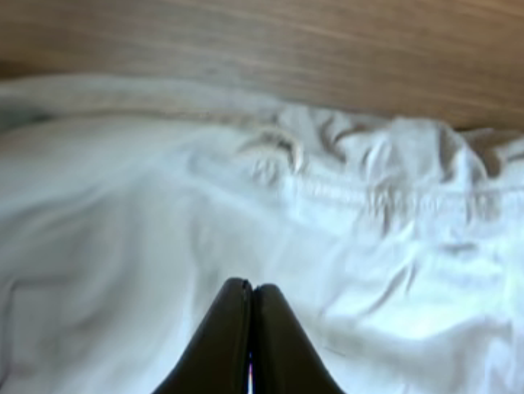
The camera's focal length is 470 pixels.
tool tip to the white garment @ (31, 215): 0.146 metres
